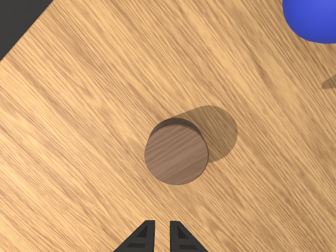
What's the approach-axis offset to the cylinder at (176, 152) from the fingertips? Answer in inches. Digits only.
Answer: 3.5
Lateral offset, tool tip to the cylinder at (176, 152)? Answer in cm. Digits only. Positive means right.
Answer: +1.0
